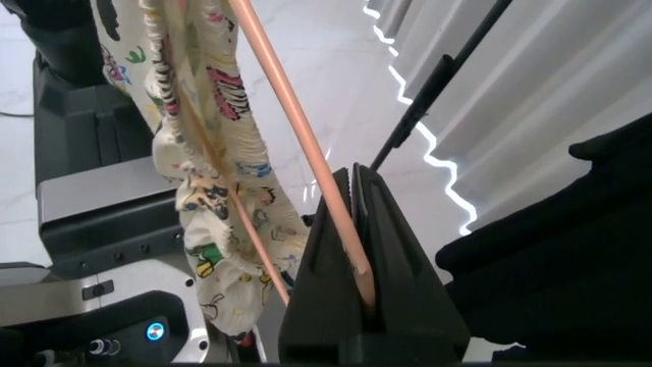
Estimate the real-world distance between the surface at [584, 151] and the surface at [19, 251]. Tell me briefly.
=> Somewhere around 1402mm.
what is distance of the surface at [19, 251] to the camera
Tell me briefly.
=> 924mm.
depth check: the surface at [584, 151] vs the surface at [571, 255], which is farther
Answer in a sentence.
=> The more distant is the surface at [584, 151].
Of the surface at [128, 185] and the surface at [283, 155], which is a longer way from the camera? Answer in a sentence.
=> The surface at [283, 155] is further away.
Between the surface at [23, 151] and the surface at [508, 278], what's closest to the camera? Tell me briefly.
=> the surface at [508, 278]
